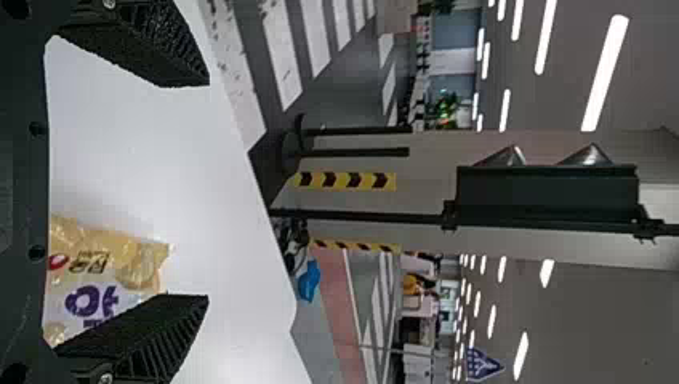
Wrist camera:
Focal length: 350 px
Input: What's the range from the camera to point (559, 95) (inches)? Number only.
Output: 183.2
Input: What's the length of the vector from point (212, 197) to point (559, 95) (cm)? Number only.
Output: 535.8
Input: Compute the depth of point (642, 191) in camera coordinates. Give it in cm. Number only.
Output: 202.5
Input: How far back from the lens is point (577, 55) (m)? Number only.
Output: 4.143
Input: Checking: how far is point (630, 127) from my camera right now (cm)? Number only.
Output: 295.6
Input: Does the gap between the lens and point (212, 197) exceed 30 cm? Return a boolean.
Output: true
